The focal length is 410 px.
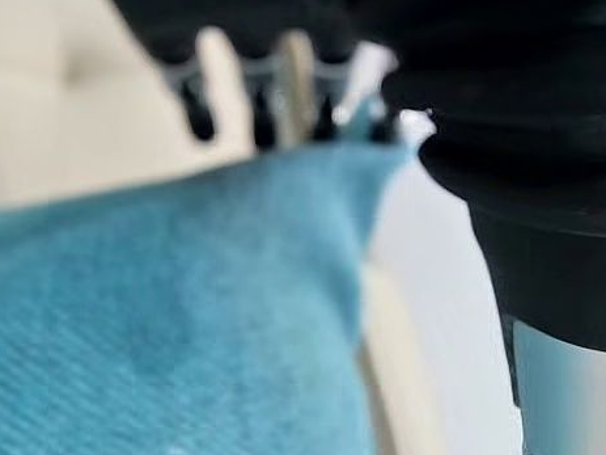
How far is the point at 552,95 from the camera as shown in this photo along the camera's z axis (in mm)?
61

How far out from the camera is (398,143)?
15.8 cm

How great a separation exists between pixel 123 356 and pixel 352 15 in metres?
0.07

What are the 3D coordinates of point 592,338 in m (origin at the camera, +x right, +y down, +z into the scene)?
(0.075, 0.029, 0.106)

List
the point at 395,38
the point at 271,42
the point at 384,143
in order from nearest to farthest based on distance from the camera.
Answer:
the point at 395,38, the point at 271,42, the point at 384,143

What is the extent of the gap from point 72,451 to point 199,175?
0.06 metres

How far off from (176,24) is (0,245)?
0.06m

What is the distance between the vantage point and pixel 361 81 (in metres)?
0.15

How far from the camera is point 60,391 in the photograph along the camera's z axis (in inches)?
2.62

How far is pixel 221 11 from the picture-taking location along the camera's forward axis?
0.278ft

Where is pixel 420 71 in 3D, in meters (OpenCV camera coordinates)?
(0.021, -0.028, 0.072)

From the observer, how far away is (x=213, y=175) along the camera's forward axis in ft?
0.32

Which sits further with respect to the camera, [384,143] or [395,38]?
[384,143]

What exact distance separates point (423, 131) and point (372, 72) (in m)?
0.03

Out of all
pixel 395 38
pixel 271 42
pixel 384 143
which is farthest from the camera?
pixel 384 143

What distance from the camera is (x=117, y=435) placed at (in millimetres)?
68

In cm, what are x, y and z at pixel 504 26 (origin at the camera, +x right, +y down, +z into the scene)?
(3.0, -3.0, 6.1)

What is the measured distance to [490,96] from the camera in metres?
0.07

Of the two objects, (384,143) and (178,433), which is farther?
(384,143)

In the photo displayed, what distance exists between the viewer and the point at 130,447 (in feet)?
0.22

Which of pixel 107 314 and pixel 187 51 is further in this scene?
pixel 187 51
